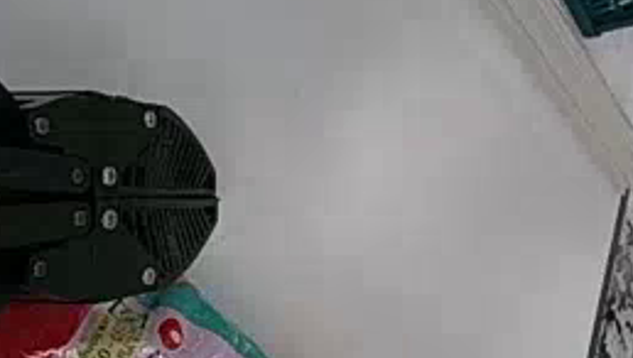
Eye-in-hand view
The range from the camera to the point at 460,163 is 35.9 cm.
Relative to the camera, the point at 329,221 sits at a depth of 28.9 cm.
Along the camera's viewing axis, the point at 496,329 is 37.6 cm out.
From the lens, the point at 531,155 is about 41.6 cm away.
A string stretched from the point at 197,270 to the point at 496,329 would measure 23.9 cm.
